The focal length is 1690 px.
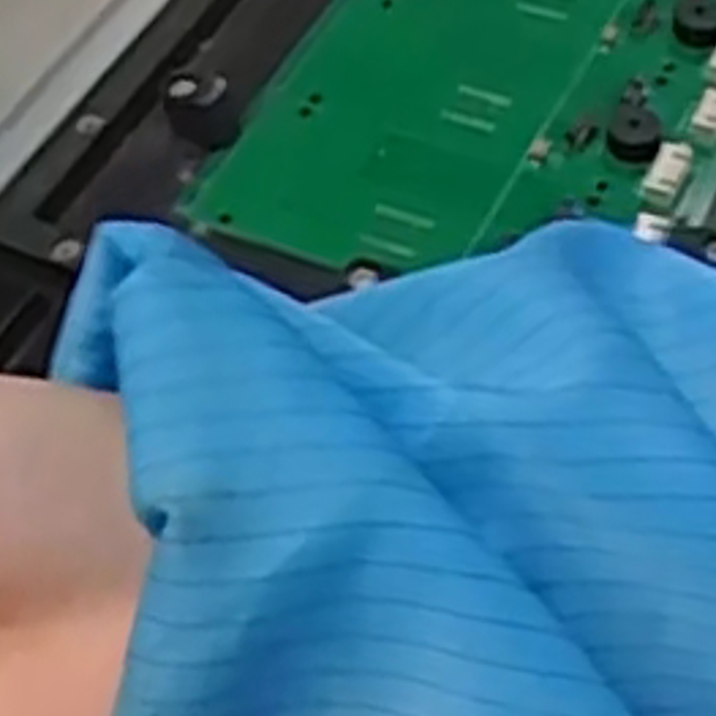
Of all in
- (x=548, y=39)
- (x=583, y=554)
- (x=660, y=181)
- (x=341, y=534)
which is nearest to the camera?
(x=341, y=534)

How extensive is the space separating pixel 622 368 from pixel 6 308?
0.702 feet

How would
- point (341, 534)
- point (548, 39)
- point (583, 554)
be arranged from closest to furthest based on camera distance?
point (341, 534), point (583, 554), point (548, 39)

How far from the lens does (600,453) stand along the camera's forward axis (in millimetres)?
241

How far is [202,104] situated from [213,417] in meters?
0.21

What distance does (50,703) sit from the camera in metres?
0.25

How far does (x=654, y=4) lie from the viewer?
0.45 metres

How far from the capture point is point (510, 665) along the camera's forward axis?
0.23 m

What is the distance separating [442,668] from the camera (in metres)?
0.23

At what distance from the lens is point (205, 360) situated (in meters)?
0.23

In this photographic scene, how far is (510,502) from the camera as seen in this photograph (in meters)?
0.25

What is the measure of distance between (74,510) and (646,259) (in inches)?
4.15

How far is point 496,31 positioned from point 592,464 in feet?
0.73

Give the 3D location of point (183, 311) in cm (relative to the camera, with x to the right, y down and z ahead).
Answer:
(-2.3, -0.6, 22.9)

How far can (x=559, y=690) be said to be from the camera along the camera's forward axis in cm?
22.6

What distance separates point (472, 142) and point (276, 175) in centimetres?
5.0

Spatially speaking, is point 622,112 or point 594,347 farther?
point 622,112

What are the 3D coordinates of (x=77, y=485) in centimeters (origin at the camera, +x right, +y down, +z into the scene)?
(-3.9, 1.8, 24.3)

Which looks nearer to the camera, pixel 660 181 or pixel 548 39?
pixel 660 181

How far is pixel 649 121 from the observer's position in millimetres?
410

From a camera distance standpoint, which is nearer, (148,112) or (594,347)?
(594,347)

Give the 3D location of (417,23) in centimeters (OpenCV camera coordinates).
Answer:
(1.6, -8.9, 44.5)

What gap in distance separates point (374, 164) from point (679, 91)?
0.268 ft
